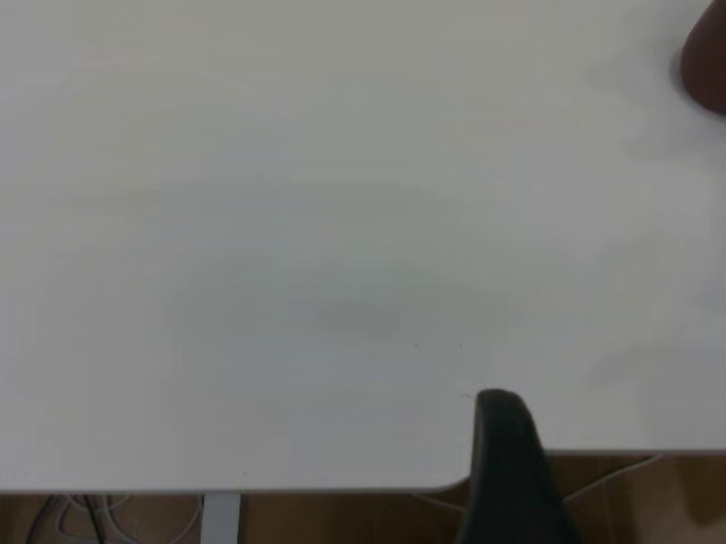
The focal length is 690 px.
In this image, which is closer: point (x=583, y=388) or point (x=229, y=28)?
Answer:
Point (x=583, y=388).
distance camera point (x=338, y=20)
(Unit: centimetres) A rough figure will do.
Answer:
63 centimeters.
Based on this photo, what's the distance between point (x=190, y=79) and point (x=583, y=388) (centimetres)? A rough figure will do.
Answer:
41 centimeters.
Point (x=564, y=380) or point (x=190, y=79), which one's closer?
Answer:
Point (x=564, y=380).
Please verify whether the lens is less than 30 centimeters from point (x=125, y=149).
Answer:
No.
Depth of point (x=288, y=64) from the viewer (centimetres)? A rough figure will do.
Answer:
61 centimeters.
